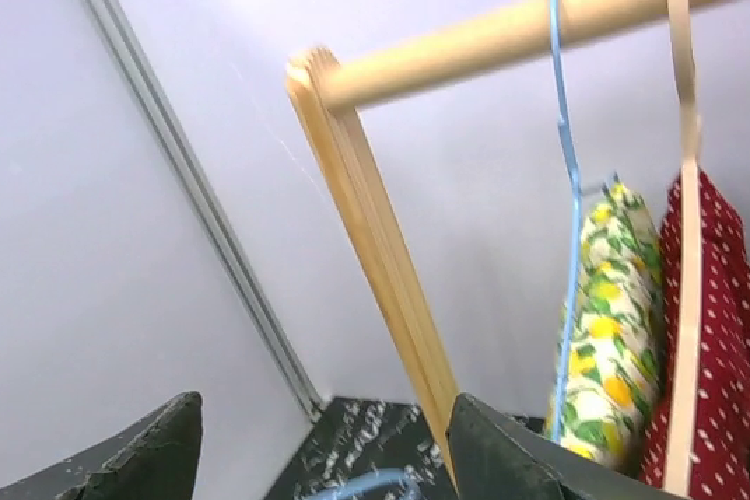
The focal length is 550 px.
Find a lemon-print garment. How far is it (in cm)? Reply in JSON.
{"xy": [614, 376], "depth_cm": 35.0}
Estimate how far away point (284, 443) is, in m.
0.977
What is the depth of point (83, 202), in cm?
70.1
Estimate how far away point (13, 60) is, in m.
0.632
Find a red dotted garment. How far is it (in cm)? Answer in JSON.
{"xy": [732, 334], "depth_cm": 32.6}
